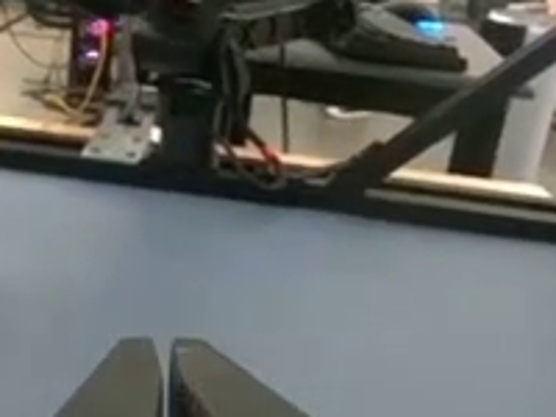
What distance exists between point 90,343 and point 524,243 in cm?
42.1

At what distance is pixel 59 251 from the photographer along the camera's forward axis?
1.988 ft

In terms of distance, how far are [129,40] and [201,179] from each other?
0.132 meters

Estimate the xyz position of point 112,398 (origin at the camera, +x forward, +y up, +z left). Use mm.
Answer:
(85, -18, 16)

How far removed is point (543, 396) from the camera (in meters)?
0.535

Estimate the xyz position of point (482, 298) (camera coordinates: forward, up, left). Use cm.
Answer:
(65.6, -6.2, -13.4)

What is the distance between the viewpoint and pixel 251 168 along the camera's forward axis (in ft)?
2.600

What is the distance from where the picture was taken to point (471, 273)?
700 mm

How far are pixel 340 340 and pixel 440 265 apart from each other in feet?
0.568

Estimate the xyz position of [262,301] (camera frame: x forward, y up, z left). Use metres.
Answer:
(0.586, -0.059, 0.012)

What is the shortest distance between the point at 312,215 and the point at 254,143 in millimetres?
79

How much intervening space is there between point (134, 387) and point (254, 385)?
0.012 m

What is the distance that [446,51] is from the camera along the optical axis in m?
1.182

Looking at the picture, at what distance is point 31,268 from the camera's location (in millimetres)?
573

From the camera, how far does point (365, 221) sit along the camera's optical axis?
0.773 metres

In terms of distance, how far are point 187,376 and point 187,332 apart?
1.445 ft

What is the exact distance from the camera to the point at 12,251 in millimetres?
592

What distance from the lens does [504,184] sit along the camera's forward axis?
2.865 feet
